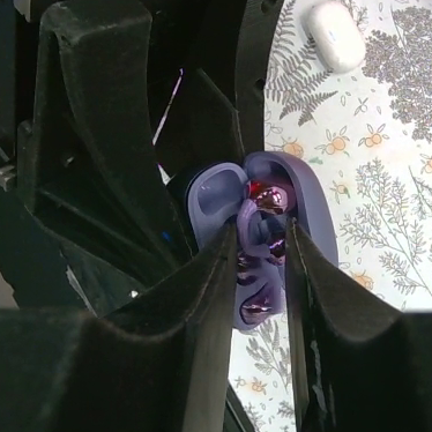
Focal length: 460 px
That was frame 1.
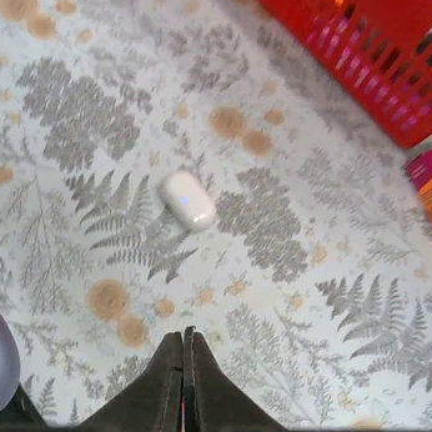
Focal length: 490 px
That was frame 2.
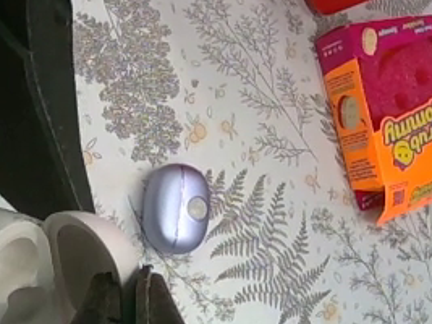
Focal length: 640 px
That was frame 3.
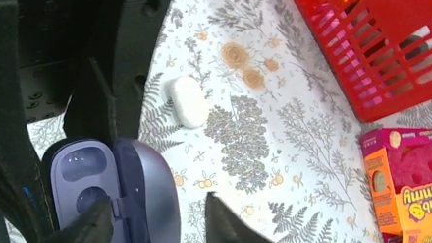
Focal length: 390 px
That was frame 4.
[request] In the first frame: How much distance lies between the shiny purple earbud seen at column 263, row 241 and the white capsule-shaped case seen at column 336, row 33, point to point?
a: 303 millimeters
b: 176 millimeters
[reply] a
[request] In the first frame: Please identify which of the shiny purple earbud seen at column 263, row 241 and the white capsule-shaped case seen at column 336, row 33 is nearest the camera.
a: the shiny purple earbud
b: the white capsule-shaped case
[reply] a
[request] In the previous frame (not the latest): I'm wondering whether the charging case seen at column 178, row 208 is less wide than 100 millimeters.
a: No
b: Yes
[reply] b
